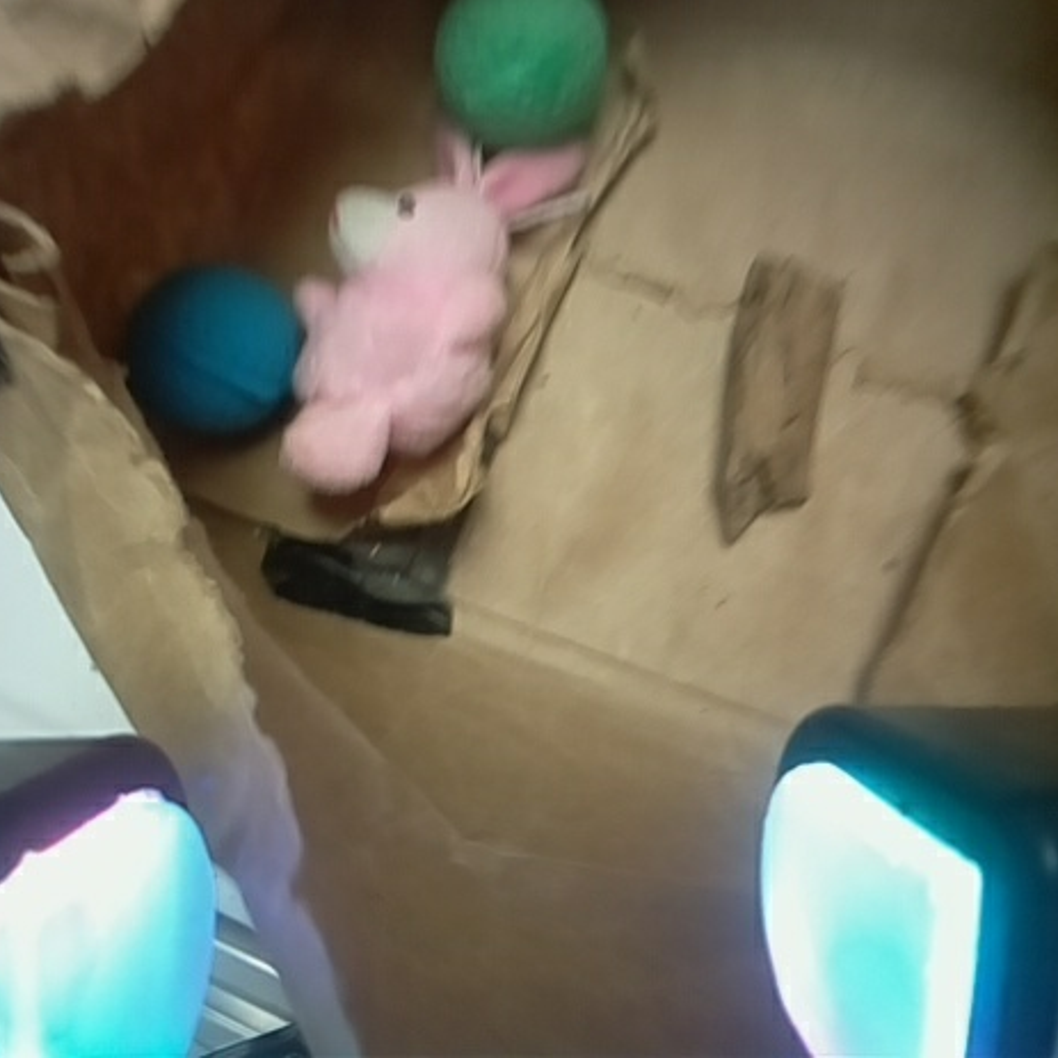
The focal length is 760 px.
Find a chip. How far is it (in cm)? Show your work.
Location: (778, 398)
Edges: (750, 523), (795, 264)
Apparent size = √((795 − 750)² + (523 − 264)²) = 263 px
Actual size ≈ 6.1 cm
Depth = focal length × actual size / apparent size = 760 × 6.1 / 263 = 17.6 cm
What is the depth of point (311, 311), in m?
0.173
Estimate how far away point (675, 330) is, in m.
0.182
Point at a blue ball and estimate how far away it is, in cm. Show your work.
Location: (213, 350)
Edges: (126, 334), (295, 365)
Apparent size = √((295 − 126)² + (365 − 334)²) = 172 px
Actual size ≈ 3.8 cm
Depth = focal length × actual size / apparent size = 760 × 3.8 / 172 = 16.8 cm
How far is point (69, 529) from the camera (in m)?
0.076
